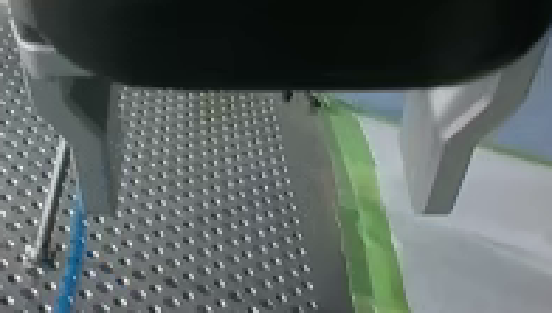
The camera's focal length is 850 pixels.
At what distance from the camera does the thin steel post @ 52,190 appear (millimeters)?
roughly 466 millimeters

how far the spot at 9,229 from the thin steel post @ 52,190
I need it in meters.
roughly 0.052 meters

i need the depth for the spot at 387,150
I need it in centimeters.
roughly 80.4 centimeters

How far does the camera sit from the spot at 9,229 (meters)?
roughly 0.498 meters

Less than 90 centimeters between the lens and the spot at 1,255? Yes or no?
yes

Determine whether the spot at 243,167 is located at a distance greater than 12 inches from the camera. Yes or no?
yes

